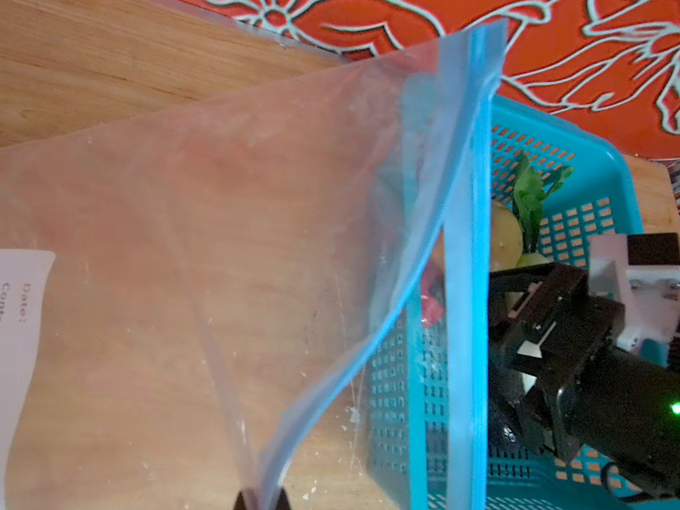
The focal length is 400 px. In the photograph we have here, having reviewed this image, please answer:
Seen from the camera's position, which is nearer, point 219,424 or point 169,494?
point 169,494

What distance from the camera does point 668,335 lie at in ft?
0.951

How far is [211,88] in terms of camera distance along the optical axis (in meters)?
0.394

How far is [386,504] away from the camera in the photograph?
35.3 cm

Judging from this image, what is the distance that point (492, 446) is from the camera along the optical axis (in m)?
0.421

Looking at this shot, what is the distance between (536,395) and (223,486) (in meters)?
0.226

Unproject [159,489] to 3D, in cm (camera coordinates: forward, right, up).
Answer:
(26.9, -13.2, -16.1)

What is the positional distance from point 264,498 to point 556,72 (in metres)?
0.624

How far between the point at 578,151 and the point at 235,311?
368 mm

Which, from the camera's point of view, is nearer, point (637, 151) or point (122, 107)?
point (122, 107)

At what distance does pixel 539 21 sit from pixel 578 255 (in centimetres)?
24.4

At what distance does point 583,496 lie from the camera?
1.341ft

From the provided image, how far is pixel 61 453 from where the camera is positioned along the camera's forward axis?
0.244 m

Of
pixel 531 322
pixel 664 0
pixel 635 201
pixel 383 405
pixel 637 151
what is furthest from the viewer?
pixel 637 151

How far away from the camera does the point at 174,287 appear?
0.317 m

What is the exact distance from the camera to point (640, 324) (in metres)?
0.298

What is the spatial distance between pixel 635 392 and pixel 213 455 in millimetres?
268

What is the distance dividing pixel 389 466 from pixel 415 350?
0.317 ft

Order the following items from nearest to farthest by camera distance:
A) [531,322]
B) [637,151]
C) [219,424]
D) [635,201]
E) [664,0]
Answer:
[531,322] < [219,424] < [635,201] < [664,0] < [637,151]

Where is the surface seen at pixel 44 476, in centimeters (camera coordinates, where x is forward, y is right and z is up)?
(23.6, -20.1, -14.2)

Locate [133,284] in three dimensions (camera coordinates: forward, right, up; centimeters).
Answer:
(30.2, -16.7, -2.2)

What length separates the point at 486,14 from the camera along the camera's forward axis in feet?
1.619
